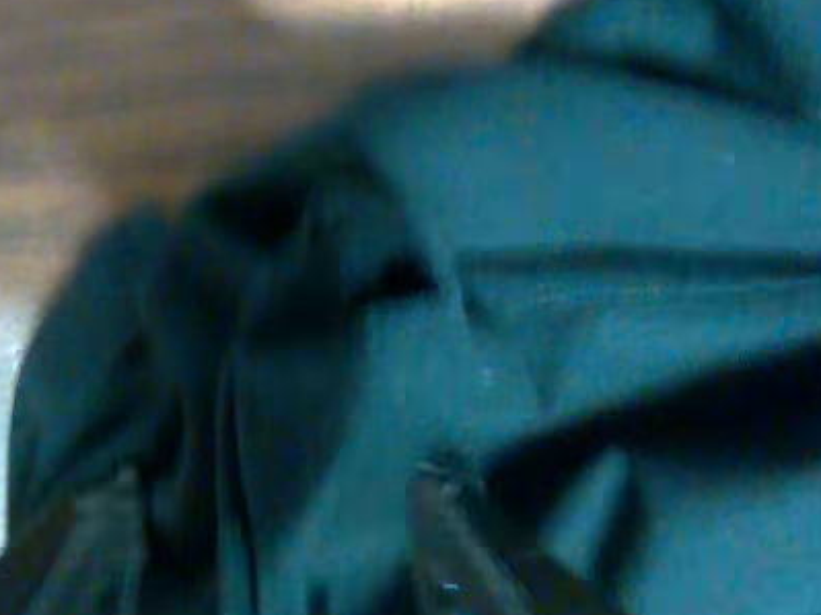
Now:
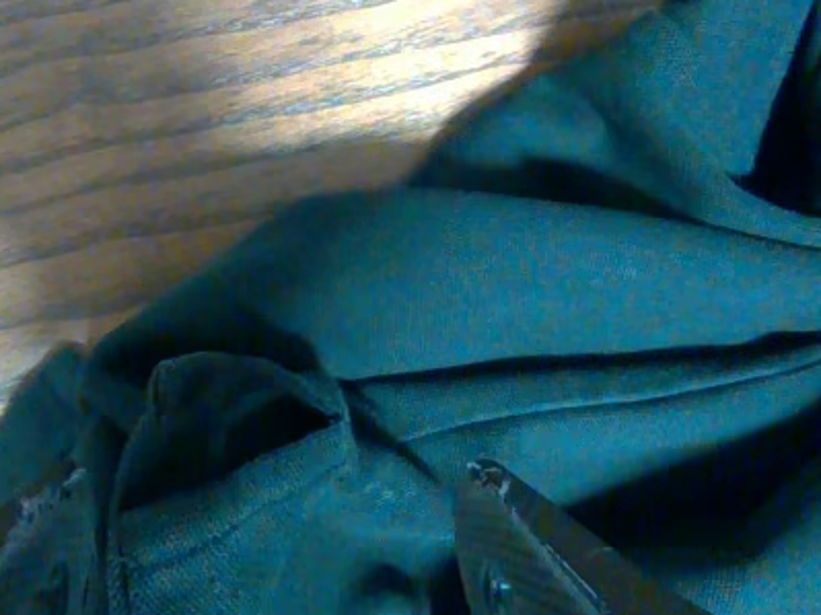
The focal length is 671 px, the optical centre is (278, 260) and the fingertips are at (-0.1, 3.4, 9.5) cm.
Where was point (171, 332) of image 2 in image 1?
[284, 184]
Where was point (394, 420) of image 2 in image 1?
[483, 293]
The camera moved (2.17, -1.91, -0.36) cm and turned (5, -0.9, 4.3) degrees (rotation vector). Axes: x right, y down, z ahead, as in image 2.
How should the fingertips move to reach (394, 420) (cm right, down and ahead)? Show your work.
In image 1: (483, 293)
Lens distortion: small
With the camera's turn undone = (483, 293) rotated by (-5, 0.9, -4.3) degrees = (500, 336)
Parallax in x = 500 − 394 = 106 px
Pixels from centre = 500 − 278 = 222 px
Depth = (focal length × move right − pixels from centre × move ahead) / parallax = (671 × 2.17 − 222 × (-0.36)) / 106 = (1456.07 − (-79.92)) / 106 = 1535.99 / 106 = 14.5 cm
Right of the camera = (x − centre x) × depth / focal length = (394 − 278) × 14.5 / 671 = 2.5 cm
Down from the camera = (y − centre y) × depth / focal length = (420 − 260) × 14.5 / 671 = 3.5 cm
From the fingertips = (right, down, depth) − fingertips = (2.5, 3.5, 14.5) − (-0.1, 3.4, 9.5) = (2.6, 0.1, 5.0) cm
If I closed now, would that point be between the fingertips? no
